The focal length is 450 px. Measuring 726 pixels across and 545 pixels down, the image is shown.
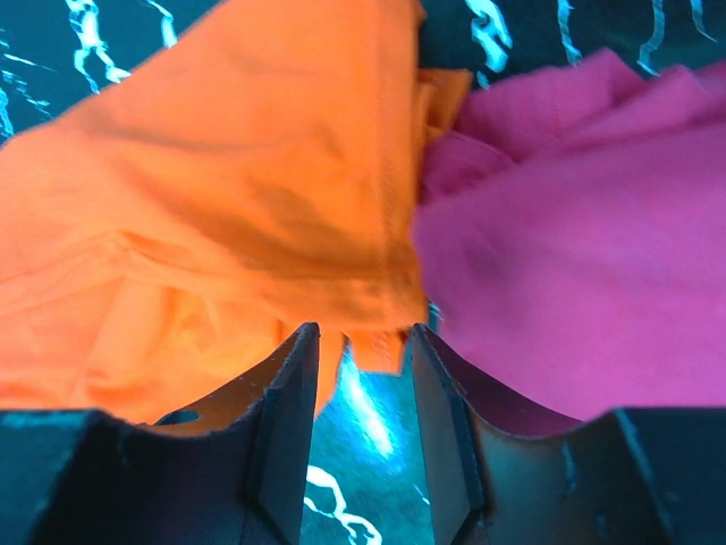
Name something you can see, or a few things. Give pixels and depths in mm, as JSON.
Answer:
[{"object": "orange hem", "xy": [374, 329], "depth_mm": 192}]

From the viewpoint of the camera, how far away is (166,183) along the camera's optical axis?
19.2 cm

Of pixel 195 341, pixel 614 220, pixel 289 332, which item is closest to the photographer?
pixel 614 220

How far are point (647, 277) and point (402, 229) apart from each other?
0.091m

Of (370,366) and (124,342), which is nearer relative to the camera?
(370,366)

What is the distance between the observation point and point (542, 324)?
15.5 cm

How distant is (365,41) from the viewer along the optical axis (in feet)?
0.583

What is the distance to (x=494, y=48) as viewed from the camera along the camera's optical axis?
7.88 inches

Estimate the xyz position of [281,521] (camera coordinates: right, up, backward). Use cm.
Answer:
(-1.7, -4.8, -8.7)

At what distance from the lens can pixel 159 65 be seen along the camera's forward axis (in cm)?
21.4

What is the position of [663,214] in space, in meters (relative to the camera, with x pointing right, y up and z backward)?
(0.086, 0.018, -0.128)

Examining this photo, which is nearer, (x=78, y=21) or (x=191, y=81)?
(x=191, y=81)

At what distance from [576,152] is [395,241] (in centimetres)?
7.6

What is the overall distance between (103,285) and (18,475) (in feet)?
0.842

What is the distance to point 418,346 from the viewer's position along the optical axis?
5.22 inches

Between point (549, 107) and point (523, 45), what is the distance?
0.049 meters

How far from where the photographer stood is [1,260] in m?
0.256

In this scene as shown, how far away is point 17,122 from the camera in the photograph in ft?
0.840
